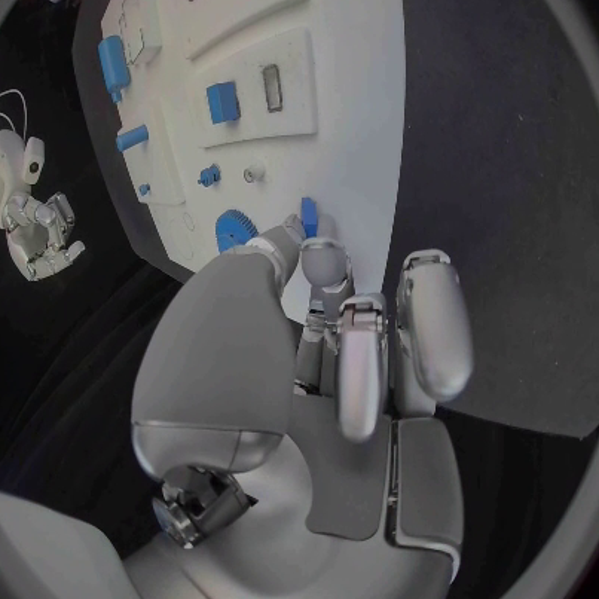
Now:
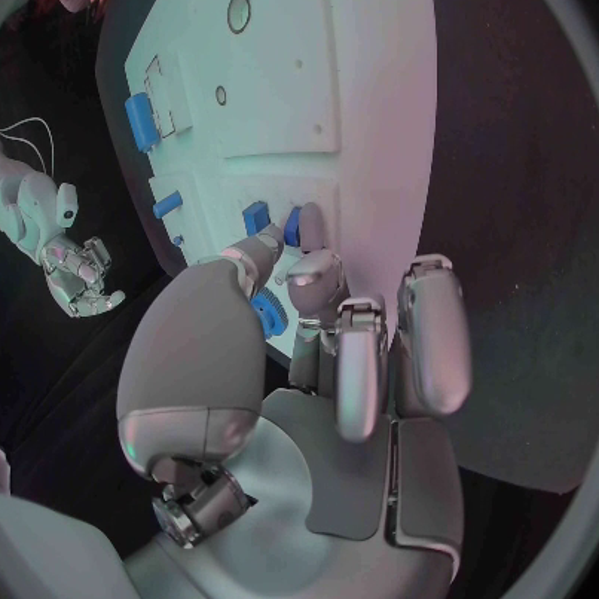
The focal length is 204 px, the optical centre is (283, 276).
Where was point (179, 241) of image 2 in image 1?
[145, 191]
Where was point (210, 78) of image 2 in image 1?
out of view
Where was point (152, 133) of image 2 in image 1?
[122, 69]
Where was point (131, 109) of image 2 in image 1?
[103, 49]
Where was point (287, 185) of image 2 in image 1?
[256, 48]
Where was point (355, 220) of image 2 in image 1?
[334, 64]
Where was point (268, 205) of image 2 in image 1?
[235, 83]
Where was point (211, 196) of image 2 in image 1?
[178, 114]
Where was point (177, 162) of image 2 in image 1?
[145, 95]
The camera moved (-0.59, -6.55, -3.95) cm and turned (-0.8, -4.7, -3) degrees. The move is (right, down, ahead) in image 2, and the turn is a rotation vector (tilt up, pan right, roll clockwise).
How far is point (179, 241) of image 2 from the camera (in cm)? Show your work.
Match in image 1: (145, 191)
Lens distortion: too large to triangulate
Depth by eye ≈ 28.8 cm
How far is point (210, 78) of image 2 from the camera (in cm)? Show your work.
Match in image 1: out of view, so can't triangulate
Depth by eye ≈ 12.2 cm
